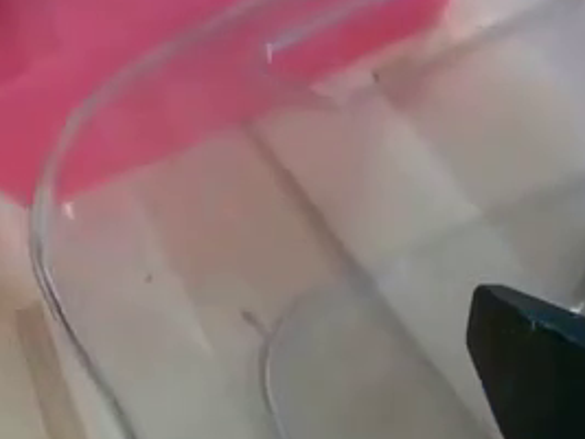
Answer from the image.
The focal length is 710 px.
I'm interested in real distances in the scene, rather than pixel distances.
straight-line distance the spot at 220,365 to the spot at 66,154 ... 8.3 cm
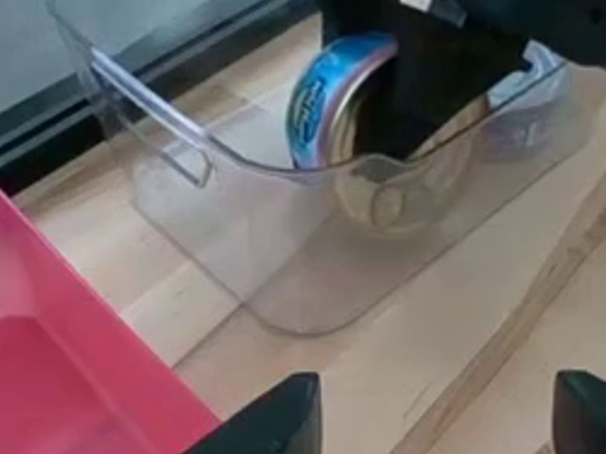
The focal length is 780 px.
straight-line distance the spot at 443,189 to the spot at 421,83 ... 8.0 cm
